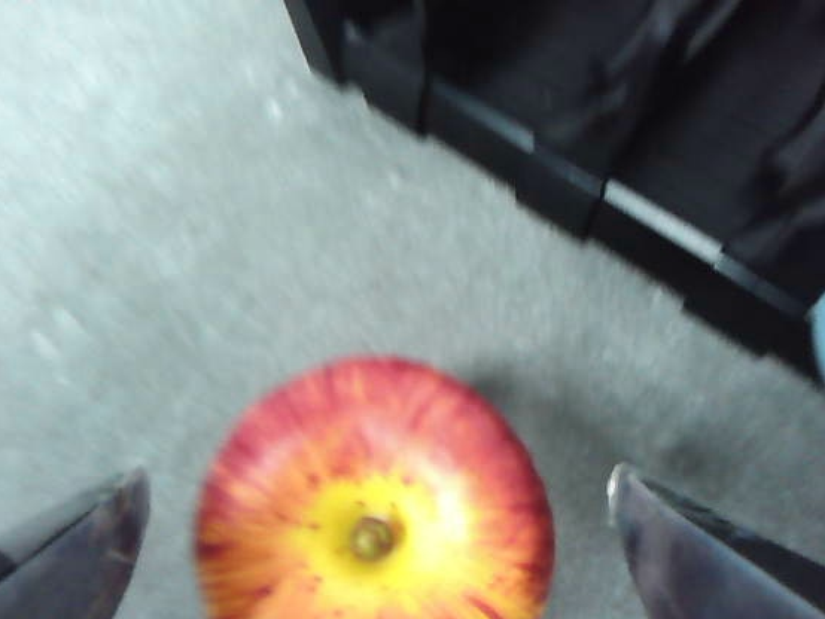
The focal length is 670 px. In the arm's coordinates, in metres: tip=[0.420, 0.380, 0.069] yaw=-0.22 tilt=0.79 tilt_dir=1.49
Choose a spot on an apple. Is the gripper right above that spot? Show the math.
Apple: pixel (376, 520)
Spot straight below the gripper: (384, 484)
Gap right in the image: about 0.001 m
Gap up in the image: about -0.009 m
Image right, in the arm's axes = (cos(yaw), sin(yaw)) = (cos(-0.22), sin(-0.22)) = (0.976, -0.218)
Image up, in the arm's axes = (-sin(yaw), cos(yaw)) = (0.218, 0.976)
Move = gap right * image right + gap up * image up = 0.001 * (0.976, -0.218) + (-0.009) * (0.218, 0.976) = (-0.001, -0.009) m
Target = tip + move = (0.420, 0.380) + (-0.001, -0.009) = (0.419, 0.371) m
Distance to move = sqrt((-0.001)^2 + (-0.009)^2) = 0.009 m
Lined up (within 0.02 m)? 0.009 < 0.02, so yes
